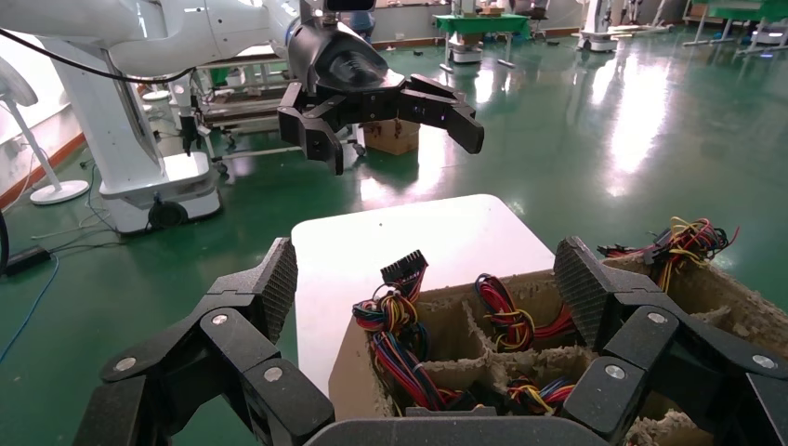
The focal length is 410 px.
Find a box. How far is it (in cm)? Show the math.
Location: (389, 135)
Opposite edges: (363, 137), (417, 137)
Size in the image = 417 − 363 = 54 px
Real size ≈ 42.1 cm
Depth = focal length × real size ÷ size in the image = 410 × 42.1 ÷ 54 = 319.6 cm
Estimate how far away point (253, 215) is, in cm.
247.1
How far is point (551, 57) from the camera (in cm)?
590.9
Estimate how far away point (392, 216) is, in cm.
108.5
